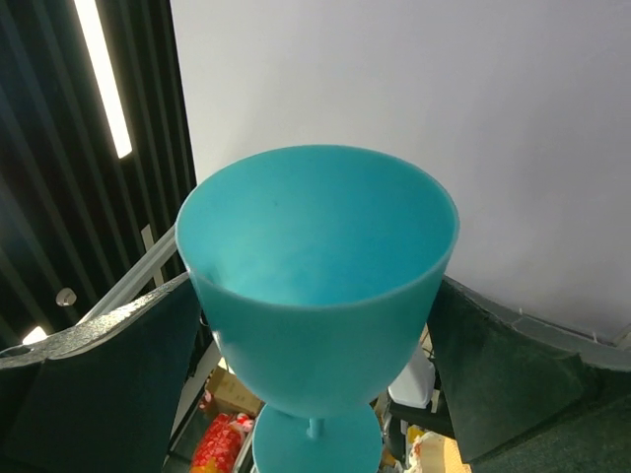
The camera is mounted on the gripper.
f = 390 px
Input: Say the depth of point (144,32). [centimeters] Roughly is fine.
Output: 190 cm
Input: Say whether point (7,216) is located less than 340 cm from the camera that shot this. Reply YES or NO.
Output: YES
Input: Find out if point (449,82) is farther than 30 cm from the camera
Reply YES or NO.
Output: YES
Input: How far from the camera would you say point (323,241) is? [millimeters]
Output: 171 mm
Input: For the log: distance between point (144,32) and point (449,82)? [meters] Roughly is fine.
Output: 1.90 m
